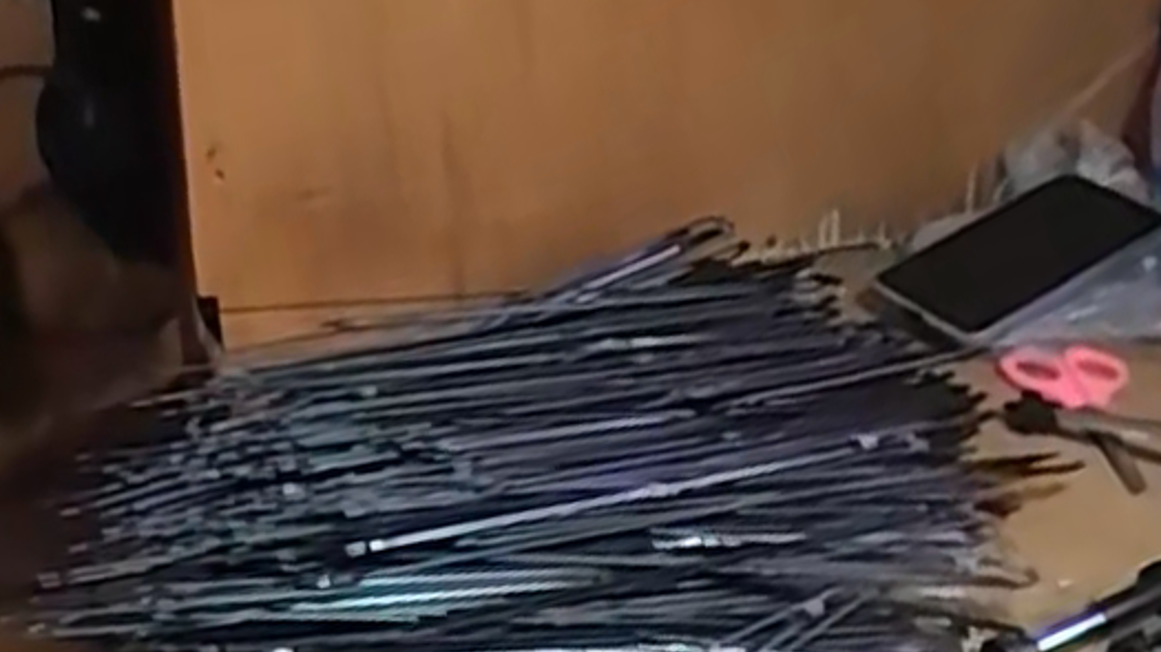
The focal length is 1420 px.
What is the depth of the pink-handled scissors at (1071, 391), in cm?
68.2
